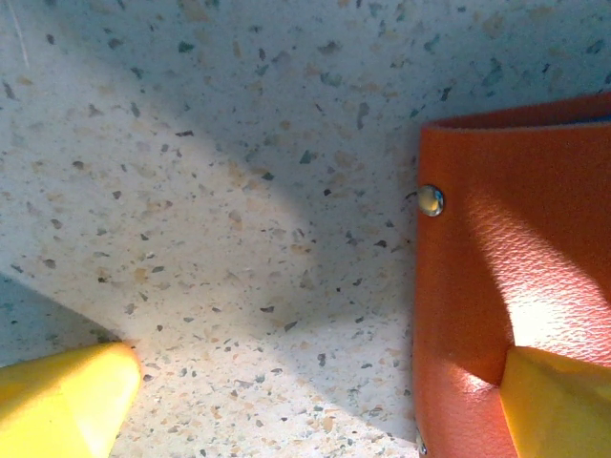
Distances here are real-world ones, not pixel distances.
<question>Let me check the distance from point (79,82) to point (164,29). No need to be exact. Answer in a sentence.</question>
<answer>The distance separating point (79,82) and point (164,29) is roughly 2 cm.</answer>
<question>i need the depth for point (527,279)
No need to be exact. Answer in a sentence.</question>
<answer>Measured from the camera, point (527,279) is 8 cm away.</answer>
<question>If I'm looking through this camera, how far away is point (193,295)? No need to be exact. Answer in a sentence.</question>
<answer>The camera sees point (193,295) at a depth of 9 cm.</answer>
<question>Tell me how far into the scene point (326,444) sits, measured from the camera. No need to be exact. Answer in a sentence.</question>
<answer>The estimated depth of point (326,444) from the camera is 11 cm.</answer>
<question>What distance separates point (63,322) from the camera? No need to be exact. Answer in a sentence.</question>
<answer>Looking through the camera, point (63,322) is about 8 cm away.</answer>
<question>How far off is point (164,29) from whoever took this picture? No need to be exact. Answer in a sentence.</question>
<answer>The distance between the lens and point (164,29) is 6 cm.</answer>
<question>Point (206,22) is how far from the camera? No need to be exact. Answer in a sentence.</question>
<answer>Measured from the camera, point (206,22) is 6 cm away.</answer>
